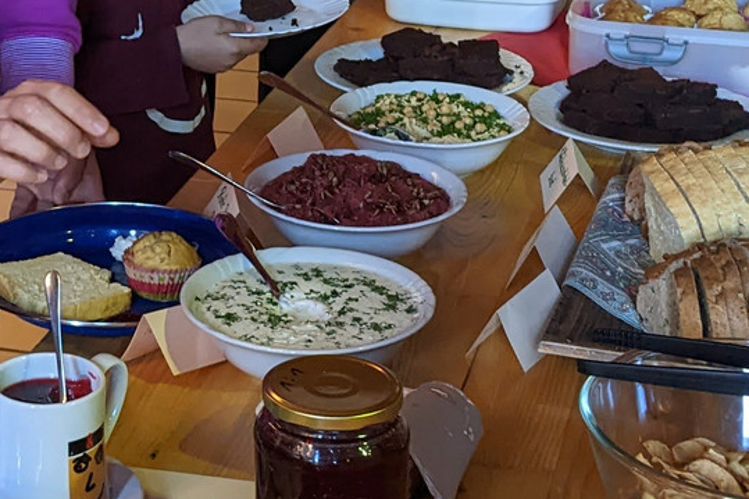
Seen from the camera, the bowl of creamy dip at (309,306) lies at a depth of 1.92m.
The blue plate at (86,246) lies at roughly 2.11m from the camera.
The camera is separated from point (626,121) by 2.34m.
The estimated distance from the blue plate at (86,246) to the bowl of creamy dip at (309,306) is 0.27m.
